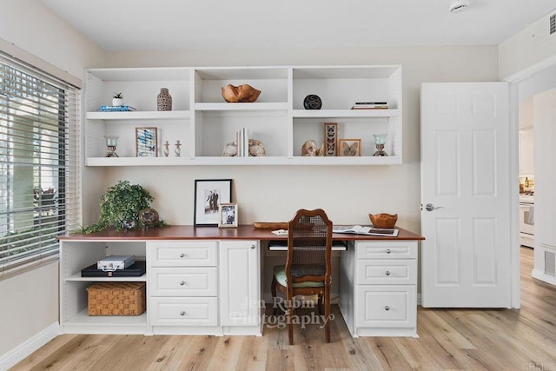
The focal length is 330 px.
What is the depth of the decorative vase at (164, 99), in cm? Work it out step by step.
Opposite edges: (164, 87), (164, 111)
Actual size ≈ 21.5 cm
Apparent size = 111 - 87 = 24 px
Distance = focal length × actual size / apparent size = 330 × 21.5 / 24 = 295.6 cm
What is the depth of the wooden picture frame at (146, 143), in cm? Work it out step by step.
Opposite edges: (146, 126), (146, 157)
Actual size ≈ 29.0 cm
Apparent size = 157 - 126 = 31 px
Distance = focal length × actual size / apparent size = 330 × 29.0 / 31 = 308.7 cm
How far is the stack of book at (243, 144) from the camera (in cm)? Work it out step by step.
Opposite edges: (242, 128), (242, 157)
Actual size ≈ 25.9 cm
Apparent size = 157 - 128 = 29 px
Distance = focal length × actual size / apparent size = 330 × 25.9 / 29 = 294.7 cm
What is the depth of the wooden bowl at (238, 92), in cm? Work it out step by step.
Opposite edges: (221, 93), (260, 93)
Actual size ≈ 35.1 cm
Apparent size = 260 - 221 = 39 px
Distance = focal length × actual size / apparent size = 330 × 35.1 / 39 = 297.0 cm
